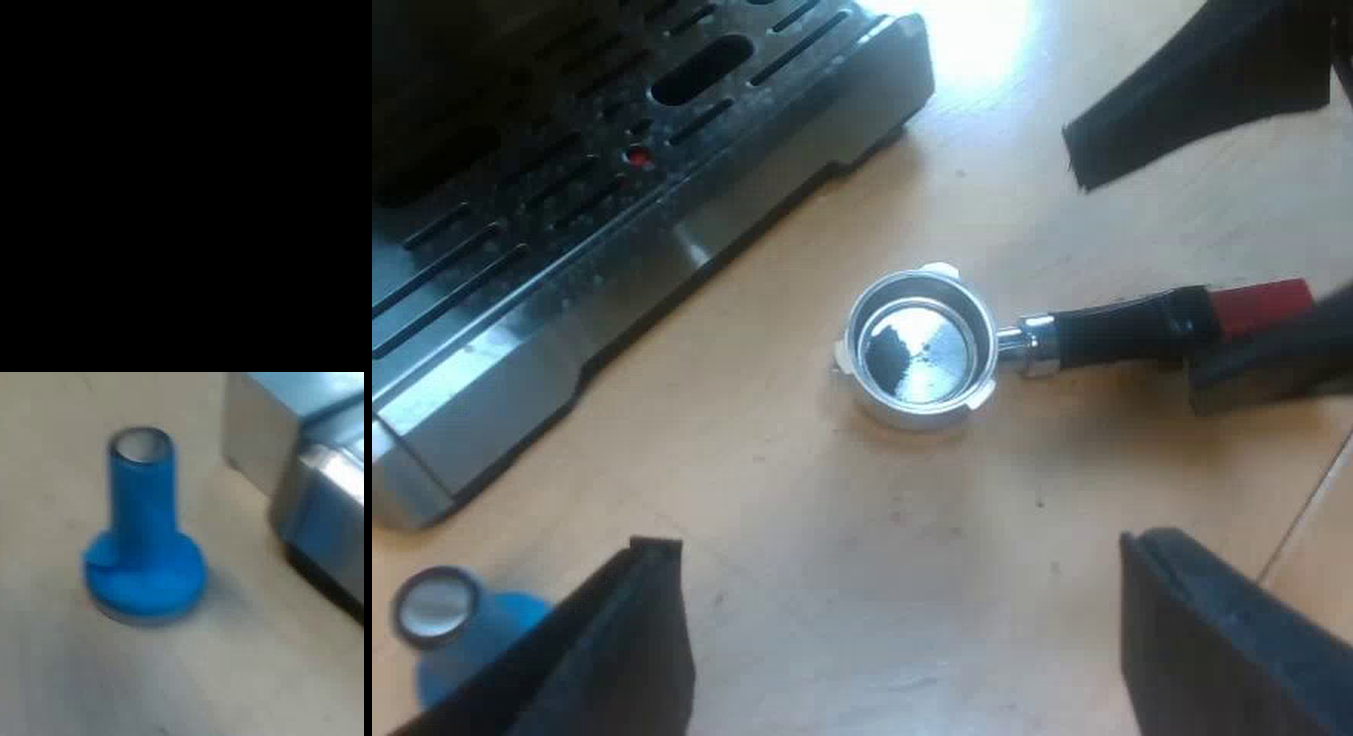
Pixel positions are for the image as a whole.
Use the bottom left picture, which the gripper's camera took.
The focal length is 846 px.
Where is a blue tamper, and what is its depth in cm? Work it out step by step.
Position in the image: (146, 536)
Endpoints: (111, 441), (157, 618)
Span in the image = √((157 − 111)² + (618 − 441)²) = 183 px
True span ≈ 7.1 cm
Distance from the camera = focal length × true span ÷ span in the image = 846 × 7.1 ÷ 183 = 32.8 cm
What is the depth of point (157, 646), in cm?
33.5
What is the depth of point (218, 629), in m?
0.342
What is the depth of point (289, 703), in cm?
32.1
